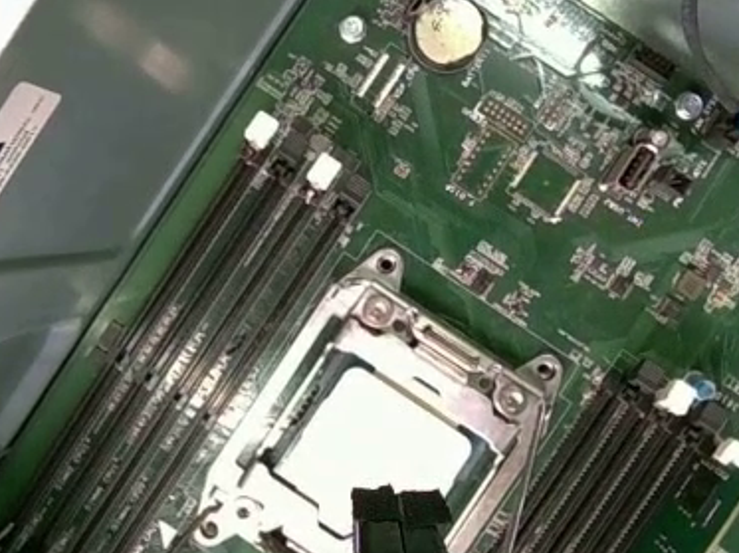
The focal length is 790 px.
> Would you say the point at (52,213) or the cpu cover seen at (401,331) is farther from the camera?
The cpu cover seen at (401,331).
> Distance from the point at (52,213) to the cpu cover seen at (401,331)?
Approximately 108 mm.
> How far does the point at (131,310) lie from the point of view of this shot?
Approximately 233 mm.
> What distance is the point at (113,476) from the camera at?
Approximately 232 mm.
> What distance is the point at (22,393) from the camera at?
Approximately 229 mm.
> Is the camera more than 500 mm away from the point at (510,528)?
No.
